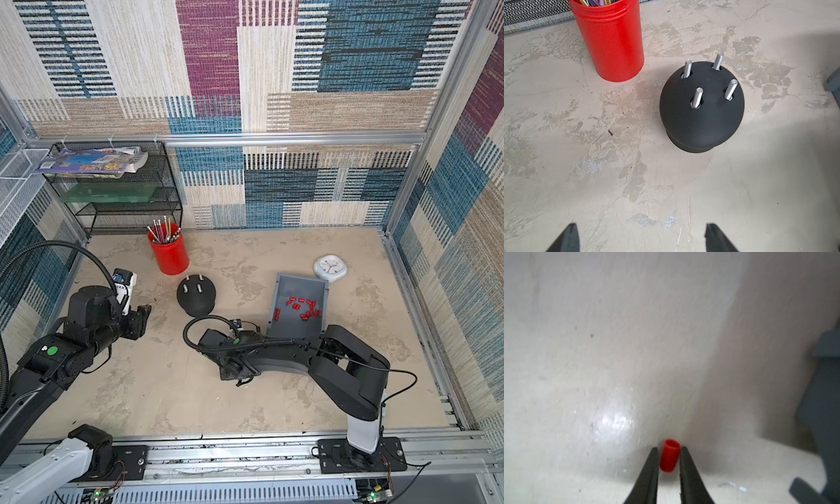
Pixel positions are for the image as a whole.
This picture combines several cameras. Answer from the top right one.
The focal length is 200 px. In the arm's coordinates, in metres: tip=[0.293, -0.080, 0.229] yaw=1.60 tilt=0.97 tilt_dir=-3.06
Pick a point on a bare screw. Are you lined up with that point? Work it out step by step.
Bare screw: pixel (697, 96)
Spot straight below the gripper: (656, 237)
Offset right in the picture ≈ 0.054 m
Offset up in the picture ≈ 0.129 m
Picture right, in the arm's axes = (cos(yaw), sin(yaw)) = (cos(1.60), sin(1.60)) = (-0.029, 1.000)
Picture up, in the arm's axes = (-sin(yaw), cos(yaw)) = (-1.000, -0.029)
Move = offset right * picture right + offset up * picture up = 0.054 * (-0.029, 1.000) + 0.129 * (-1.000, -0.029) = (-0.131, 0.050) m
Goal = tip + move = (0.293, -0.080) + (-0.131, 0.050) = (0.162, -0.030) m
Length of the move = sqrt((-0.131)^2 + 0.050^2) = 0.140 m
Lined up (within 0.02 m)? 0.140 >= 0.02, so no
